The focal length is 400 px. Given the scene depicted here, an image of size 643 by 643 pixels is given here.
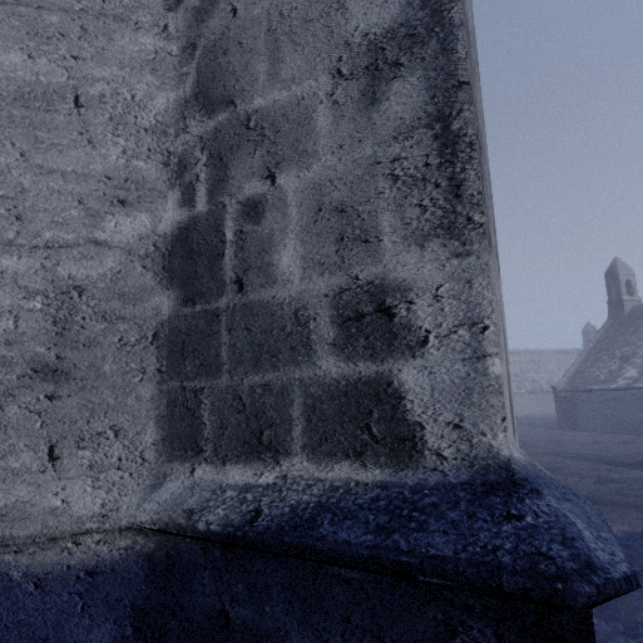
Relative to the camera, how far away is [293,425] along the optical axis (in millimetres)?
1441

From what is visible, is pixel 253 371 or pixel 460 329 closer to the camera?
pixel 460 329

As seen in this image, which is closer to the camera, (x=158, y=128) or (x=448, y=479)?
(x=448, y=479)

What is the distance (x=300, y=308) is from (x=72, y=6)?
196cm

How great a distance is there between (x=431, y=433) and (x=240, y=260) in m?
1.01

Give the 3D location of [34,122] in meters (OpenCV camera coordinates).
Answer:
(-1.33, -0.91, 1.87)

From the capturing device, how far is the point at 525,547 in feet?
3.06

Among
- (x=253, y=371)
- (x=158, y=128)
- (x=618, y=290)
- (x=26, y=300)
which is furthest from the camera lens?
(x=618, y=290)

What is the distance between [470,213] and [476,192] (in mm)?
66

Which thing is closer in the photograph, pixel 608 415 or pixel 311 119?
pixel 311 119

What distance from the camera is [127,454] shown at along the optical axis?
169cm

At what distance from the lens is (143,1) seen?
2138 millimetres

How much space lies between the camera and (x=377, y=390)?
51.6 inches

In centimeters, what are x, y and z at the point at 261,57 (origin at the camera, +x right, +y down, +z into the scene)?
(-26, -114, 180)

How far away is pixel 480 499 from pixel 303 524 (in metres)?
0.52

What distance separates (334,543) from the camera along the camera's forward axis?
3.67ft

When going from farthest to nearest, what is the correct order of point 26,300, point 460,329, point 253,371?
point 26,300
point 253,371
point 460,329

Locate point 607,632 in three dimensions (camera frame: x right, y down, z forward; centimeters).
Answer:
(343, 374, 471)

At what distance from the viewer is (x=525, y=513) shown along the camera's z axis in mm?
994

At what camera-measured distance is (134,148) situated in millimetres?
1969

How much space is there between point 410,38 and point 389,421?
1.31 metres

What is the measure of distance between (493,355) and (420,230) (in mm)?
459

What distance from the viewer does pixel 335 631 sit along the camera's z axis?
113 centimetres
